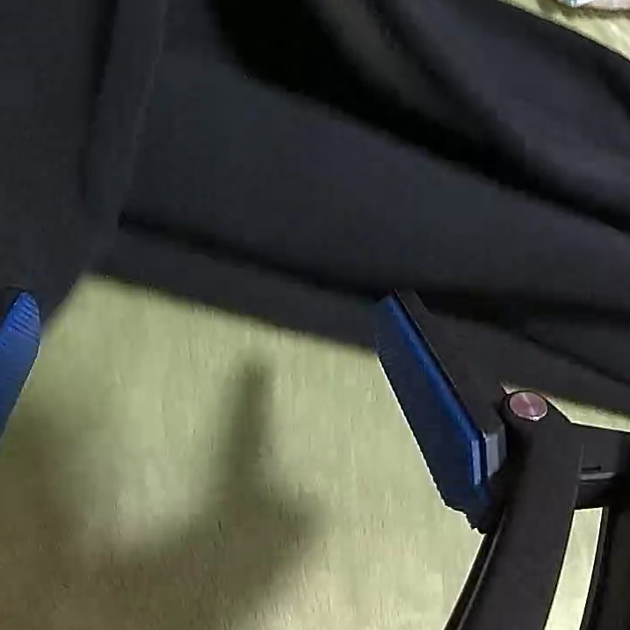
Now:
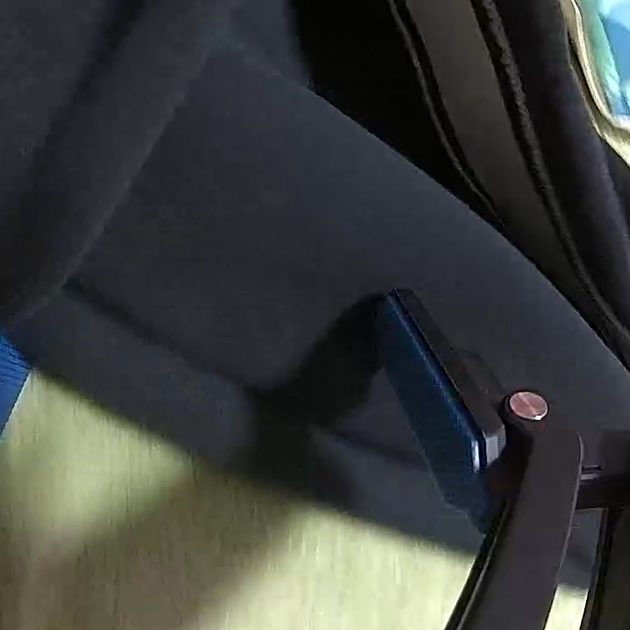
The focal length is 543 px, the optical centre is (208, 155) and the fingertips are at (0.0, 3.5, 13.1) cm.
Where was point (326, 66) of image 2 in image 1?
[258, 53]
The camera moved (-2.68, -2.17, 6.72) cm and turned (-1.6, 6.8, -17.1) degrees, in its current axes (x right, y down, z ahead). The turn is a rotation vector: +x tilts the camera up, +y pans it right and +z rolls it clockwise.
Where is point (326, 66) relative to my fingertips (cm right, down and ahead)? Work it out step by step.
In image 1: (258, 53)
Lens distortion: small
Without the rotation = (258, 53) rotated by (1.6, -6.8, 17.1) degrees = (224, 48)
Parallax in x = 224 - 326 = -102 px
Pixels from centre = 224 - 208 = 16 px
Depth = (focal length · move right - pixels from centre · move ahead) / parallax = (543 · (-2.68) - 16 · 6.72) / (-102) = (-1455.24 - 107.52) / (-102) = -1562.76 / (-102) = 15.3 cm
Right of the camera = (x - centre x) · depth / focal length = (326 - 208) · 15.3 / 543 = 3.3 cm
Down from the camera = (y - centre y) · depth / focal length = (66 - 155) · 15.3 / 543 = -2.5 cm
From the fingertips = (right, down, depth) - fingertips = (3.3, -2.5, 15.3) - (0.0, 3.5, 13.1) = (3.3, -6.0, 2.2) cm
Between the fingers? no
